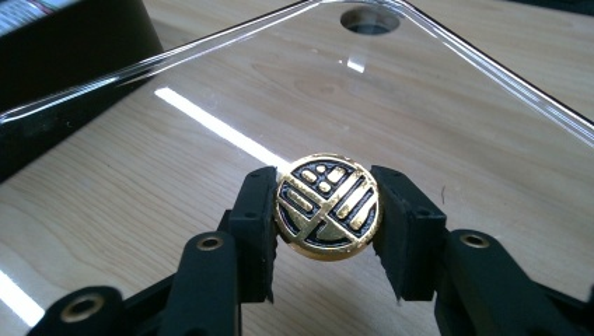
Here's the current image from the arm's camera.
Is pixel 541,112 less than 10 in away from where the picture was taken? -> yes
Pixel 555,262 — depth? -> 5.1 in
Relative to the camera, is pixel 444,86 nearer than pixel 460,254? -> no
i need the depth for pixel 359,90 -> 8.0 in
How much further from the lens than pixel 164,125 is pixel 439,37? -> 1.7 in
